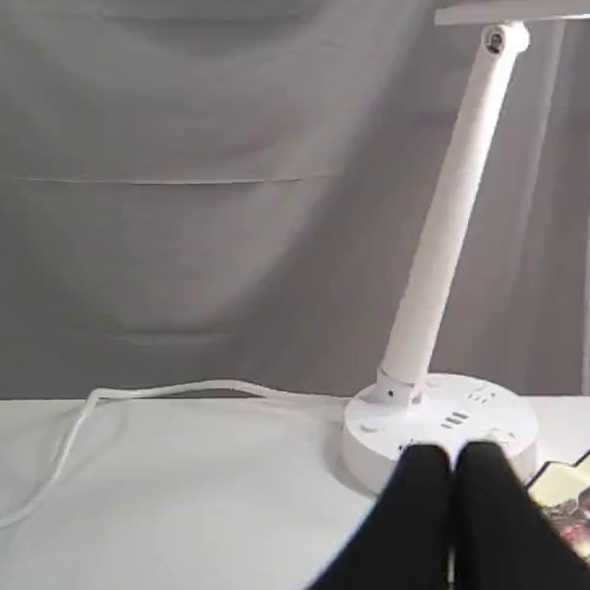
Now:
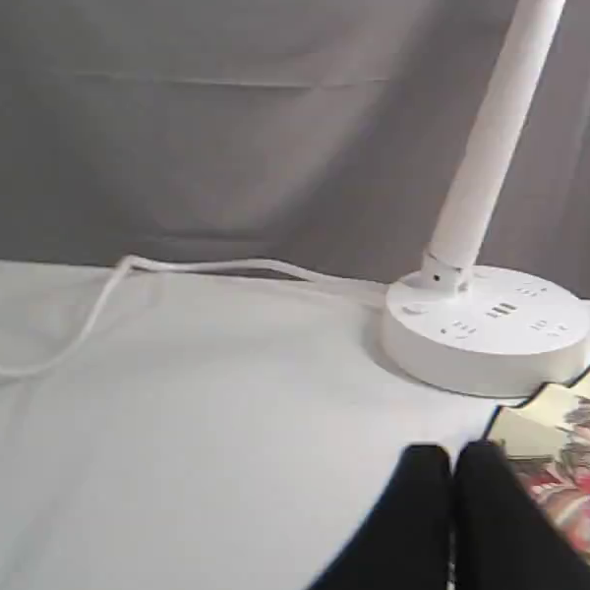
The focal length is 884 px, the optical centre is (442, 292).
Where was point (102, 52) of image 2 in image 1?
[55, 163]
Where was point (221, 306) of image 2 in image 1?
[188, 432]
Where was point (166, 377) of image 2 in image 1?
[139, 514]
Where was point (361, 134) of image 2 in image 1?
[314, 226]
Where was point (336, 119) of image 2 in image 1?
[289, 213]
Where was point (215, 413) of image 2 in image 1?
[189, 549]
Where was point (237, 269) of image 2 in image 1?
[201, 391]
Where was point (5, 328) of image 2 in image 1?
out of view
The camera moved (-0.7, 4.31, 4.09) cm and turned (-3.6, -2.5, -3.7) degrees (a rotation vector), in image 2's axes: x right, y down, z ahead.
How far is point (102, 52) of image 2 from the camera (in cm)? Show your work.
Match in image 1: (55, 163)
Lens distortion: small
With the camera's turn undone = (55, 163) rotated by (3.6, 2.5, 3.7) degrees = (107, 85)
Shift in y = 85 - 52 = 33 px
Pixels from centre = 85 - 292 = -207 px
Depth = (focal length * move down - pixels from centre * move ahead) / shift = (884 * 4.31 - (-207) * 4.09) / 33 = (3810.04 - (-846.63)) / 33 = 4656.67 / 33 = 141.1 cm
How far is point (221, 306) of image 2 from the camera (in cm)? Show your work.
Match in image 1: (188, 432)
Lens distortion: small
With the camera's turn undone = (188, 432) rotated by (3.6, 2.5, 3.7) degrees = (224, 359)
Shift in y = 359 - 306 = 53 px
Pixels from centre = 359 - 292 = 67 px
Depth = (focal length * move down - pixels from centre * move ahead) / shift = (884 * 4.31 - 67 * 4.09) / 53 = (3810.04 - 274.03) / 53 = 3536.01 / 53 = 66.7 cm
